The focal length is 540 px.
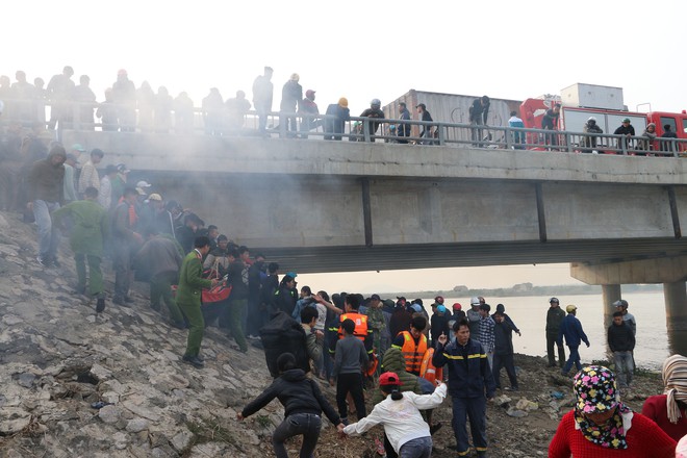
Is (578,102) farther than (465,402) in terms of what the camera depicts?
Yes

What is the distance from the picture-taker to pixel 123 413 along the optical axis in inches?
213

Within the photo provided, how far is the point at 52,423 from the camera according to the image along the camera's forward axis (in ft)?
16.0

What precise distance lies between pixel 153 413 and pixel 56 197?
4.10 meters

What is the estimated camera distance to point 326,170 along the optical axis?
1191 cm

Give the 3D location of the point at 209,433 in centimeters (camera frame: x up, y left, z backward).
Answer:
(-215, 141, -570)

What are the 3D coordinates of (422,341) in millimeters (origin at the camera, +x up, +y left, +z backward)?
(-1552, -1080, -7445)

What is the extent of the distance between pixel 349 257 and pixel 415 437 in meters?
13.5

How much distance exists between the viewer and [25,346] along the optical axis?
583 centimetres

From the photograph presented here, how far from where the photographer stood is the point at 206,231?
366 inches

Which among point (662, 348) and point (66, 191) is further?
point (662, 348)

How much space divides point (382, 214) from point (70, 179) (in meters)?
6.90

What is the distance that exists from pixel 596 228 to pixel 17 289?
1396 centimetres

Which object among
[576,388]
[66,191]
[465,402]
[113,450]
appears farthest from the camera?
[66,191]

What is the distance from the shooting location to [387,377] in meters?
4.99

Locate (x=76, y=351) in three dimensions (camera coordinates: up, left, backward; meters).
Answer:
(-1.38, 3.01, -6.10)

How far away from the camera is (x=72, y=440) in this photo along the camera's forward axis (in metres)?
4.82

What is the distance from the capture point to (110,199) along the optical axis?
29.9ft

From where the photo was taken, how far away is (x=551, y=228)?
48.2 feet

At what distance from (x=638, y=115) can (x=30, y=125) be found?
21.6 meters

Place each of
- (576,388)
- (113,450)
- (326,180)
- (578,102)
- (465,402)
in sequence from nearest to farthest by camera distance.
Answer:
(576,388) < (113,450) < (465,402) < (326,180) < (578,102)

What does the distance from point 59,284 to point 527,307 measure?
2322 inches

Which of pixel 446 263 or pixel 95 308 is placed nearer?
pixel 95 308
